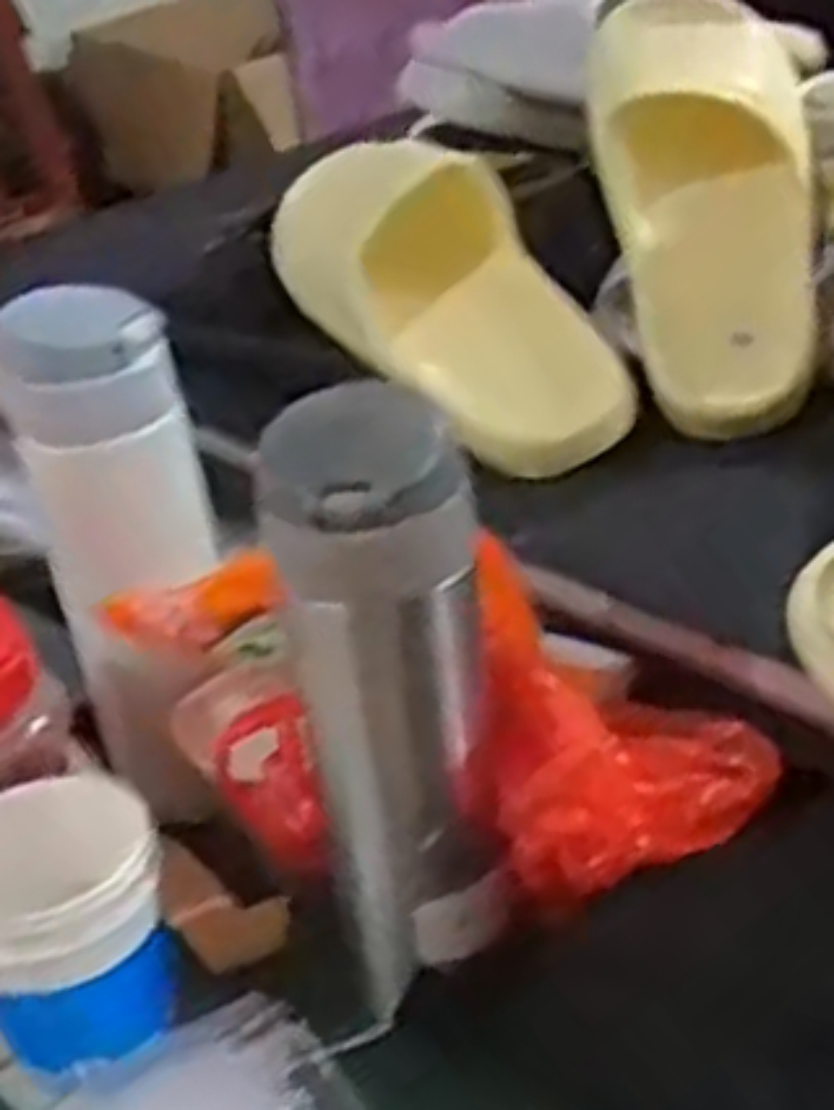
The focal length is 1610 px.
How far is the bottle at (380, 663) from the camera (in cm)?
53.6
